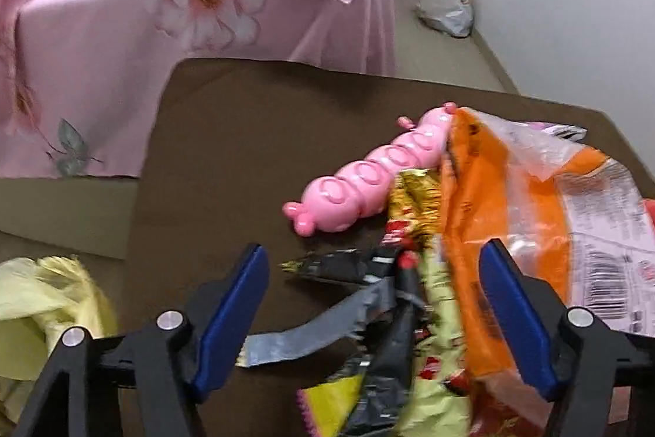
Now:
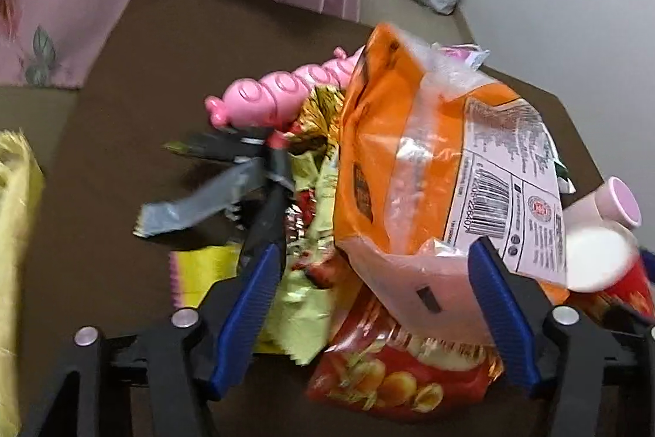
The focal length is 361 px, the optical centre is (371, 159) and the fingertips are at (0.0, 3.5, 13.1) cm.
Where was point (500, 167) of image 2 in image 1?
[607, 241]
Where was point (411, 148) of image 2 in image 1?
[520, 245]
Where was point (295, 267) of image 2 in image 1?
[425, 373]
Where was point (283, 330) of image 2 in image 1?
out of view
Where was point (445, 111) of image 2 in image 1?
[538, 190]
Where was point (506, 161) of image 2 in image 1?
[610, 232]
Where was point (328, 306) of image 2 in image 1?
[468, 406]
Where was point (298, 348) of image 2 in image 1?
out of view
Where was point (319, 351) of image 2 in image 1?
out of view
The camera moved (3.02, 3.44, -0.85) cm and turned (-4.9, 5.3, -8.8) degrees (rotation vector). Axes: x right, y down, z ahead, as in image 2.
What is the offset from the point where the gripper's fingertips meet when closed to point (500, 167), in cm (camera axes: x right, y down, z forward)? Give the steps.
Match in image 1: (607, 241)
Lens distortion: too large to triangulate
Depth by eye ≈ 16.7 cm
Right of the camera ≈ 6.2 cm
Down from the camera ≈ 0.4 cm
From the fingertips = (right, down, depth) - fingertips = (6.2, 0.4, 16.7) - (0.0, 3.5, 13.1) = (6.2, -3.1, 3.6) cm
Between the fingers? no
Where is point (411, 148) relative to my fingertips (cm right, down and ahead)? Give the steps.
Match in image 1: (520, 245)
Lens distortion: too large to triangulate
Depth by eye ≈ 16.7 cm
Right of the camera = (x - centre x) · depth / focal length = (411 - 371) · 16.7 / 361 = 1.9 cm
Down from the camera = (y - centre y) · depth / focal length = (148 - 159) · 16.7 / 361 = -0.5 cm
From the fingertips = (right, down, depth) - fingertips = (1.9, -0.5, 16.7) - (0.0, 3.5, 13.1) = (1.9, -4.0, 3.6) cm
Between the fingers? no
